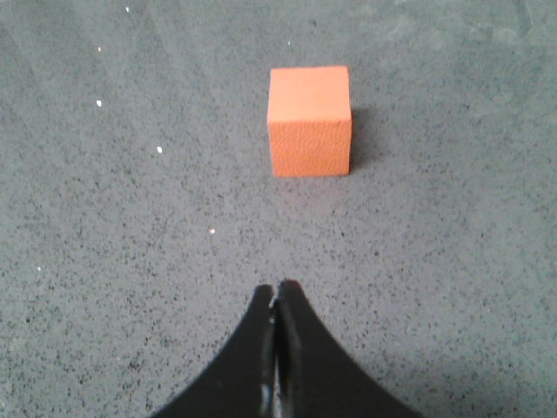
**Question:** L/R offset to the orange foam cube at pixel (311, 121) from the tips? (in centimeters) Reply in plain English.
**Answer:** 2.0 cm to the right, more or less.

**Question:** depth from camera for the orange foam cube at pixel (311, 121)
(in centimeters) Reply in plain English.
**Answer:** I'd say 29.7 cm.

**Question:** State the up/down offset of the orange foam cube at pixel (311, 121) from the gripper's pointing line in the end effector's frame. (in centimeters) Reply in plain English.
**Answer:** Shift 1.7 cm up to line up.

